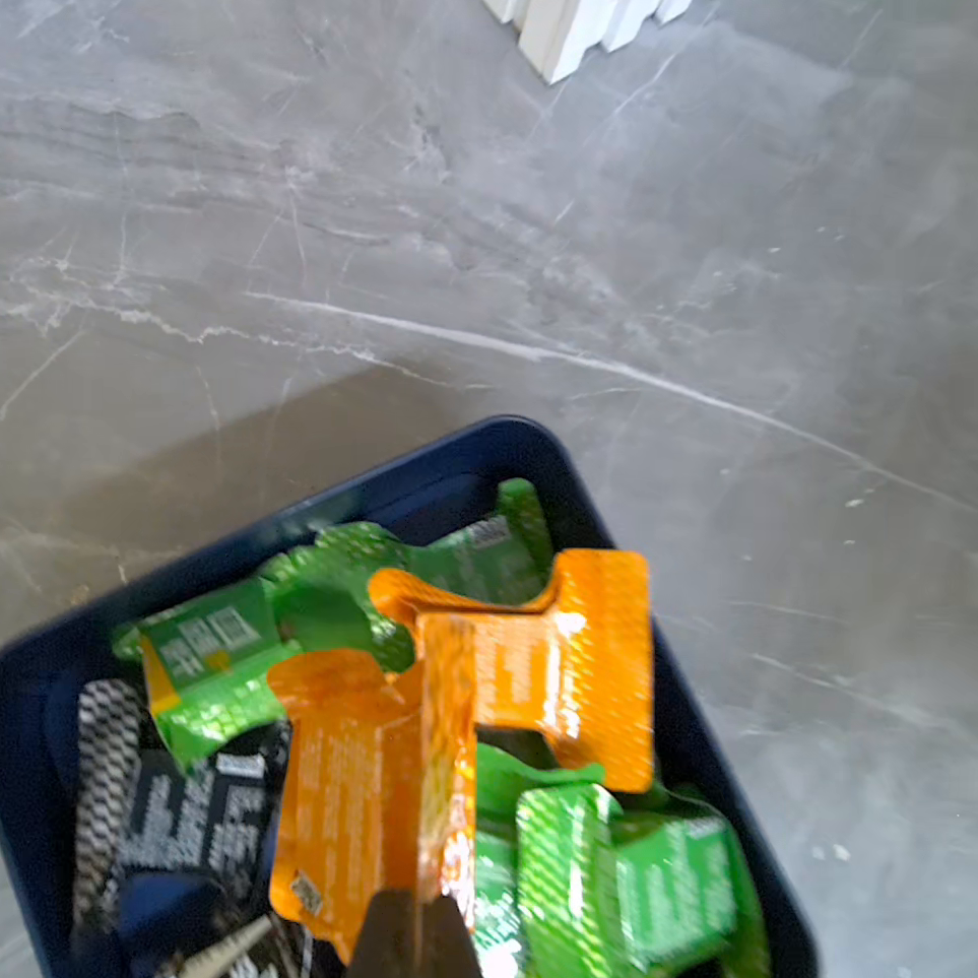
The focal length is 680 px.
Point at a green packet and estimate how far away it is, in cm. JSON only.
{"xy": [636, 892], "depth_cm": 19.9}
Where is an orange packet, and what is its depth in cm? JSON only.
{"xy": [562, 651], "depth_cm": 20.7}
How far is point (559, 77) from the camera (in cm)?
31.6
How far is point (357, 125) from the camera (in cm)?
29.8
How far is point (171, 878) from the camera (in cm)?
22.2
